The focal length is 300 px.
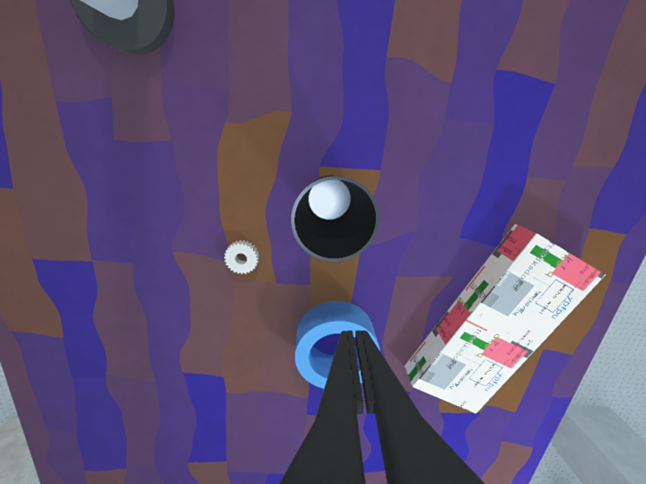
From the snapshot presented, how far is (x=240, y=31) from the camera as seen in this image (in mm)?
305

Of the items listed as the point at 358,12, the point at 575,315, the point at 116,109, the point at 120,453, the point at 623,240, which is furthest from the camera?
the point at 120,453

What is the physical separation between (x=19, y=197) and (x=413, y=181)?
472mm

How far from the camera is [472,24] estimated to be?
12.17 inches

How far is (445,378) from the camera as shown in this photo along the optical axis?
419 millimetres

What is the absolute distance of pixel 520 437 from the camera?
524 millimetres

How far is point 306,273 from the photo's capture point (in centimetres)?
40.1

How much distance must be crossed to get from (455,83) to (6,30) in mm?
465

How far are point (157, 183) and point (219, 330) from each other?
216 millimetres

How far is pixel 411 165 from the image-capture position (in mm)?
356

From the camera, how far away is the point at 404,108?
0.335 meters

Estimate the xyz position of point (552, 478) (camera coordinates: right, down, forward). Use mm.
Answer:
(1295, 1336, 1682)

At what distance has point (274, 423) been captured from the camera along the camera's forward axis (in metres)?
0.494

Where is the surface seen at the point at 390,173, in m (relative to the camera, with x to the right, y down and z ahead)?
(0.082, -0.083, 0.359)

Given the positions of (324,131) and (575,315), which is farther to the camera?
(575,315)

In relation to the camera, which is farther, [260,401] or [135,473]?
[135,473]

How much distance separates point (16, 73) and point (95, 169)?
0.372 ft
